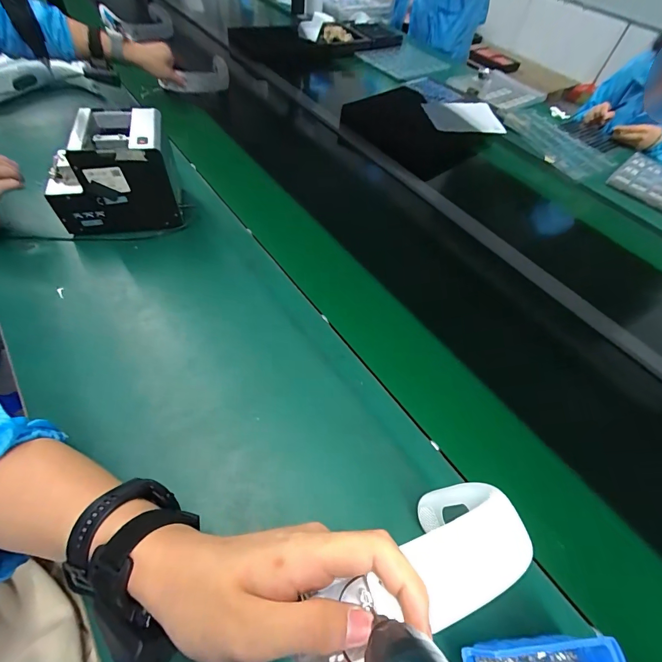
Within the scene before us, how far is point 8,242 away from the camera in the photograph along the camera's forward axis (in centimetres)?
55.6

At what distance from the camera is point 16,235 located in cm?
56.2

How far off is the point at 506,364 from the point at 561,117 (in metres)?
1.104

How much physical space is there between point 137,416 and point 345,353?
0.292m

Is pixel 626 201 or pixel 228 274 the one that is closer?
pixel 228 274

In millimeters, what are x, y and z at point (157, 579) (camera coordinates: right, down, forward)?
(-106, 151, 203)

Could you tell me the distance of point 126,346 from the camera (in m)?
0.490

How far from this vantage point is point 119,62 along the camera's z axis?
0.793m

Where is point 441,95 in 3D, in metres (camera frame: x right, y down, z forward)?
(0.371, -0.789, 1.121)

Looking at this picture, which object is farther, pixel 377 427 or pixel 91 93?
pixel 91 93

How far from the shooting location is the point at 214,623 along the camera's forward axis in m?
0.175

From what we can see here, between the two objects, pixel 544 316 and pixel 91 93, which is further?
pixel 91 93

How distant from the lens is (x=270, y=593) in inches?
7.04

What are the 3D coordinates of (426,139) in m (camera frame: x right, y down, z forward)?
(0.291, -0.586, 1.021)

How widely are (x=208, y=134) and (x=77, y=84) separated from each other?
1.005 ft

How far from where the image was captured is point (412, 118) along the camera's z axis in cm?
94.1

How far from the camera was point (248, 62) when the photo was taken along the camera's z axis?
3.862ft

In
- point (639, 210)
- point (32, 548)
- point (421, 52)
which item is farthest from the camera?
point (421, 52)

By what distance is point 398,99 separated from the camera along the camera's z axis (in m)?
1.047

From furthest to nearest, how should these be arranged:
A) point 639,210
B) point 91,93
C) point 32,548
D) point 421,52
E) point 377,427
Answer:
point 421,52
point 639,210
point 91,93
point 377,427
point 32,548

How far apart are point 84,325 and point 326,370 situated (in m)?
0.364

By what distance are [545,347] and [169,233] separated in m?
0.796

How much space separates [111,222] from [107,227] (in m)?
0.012
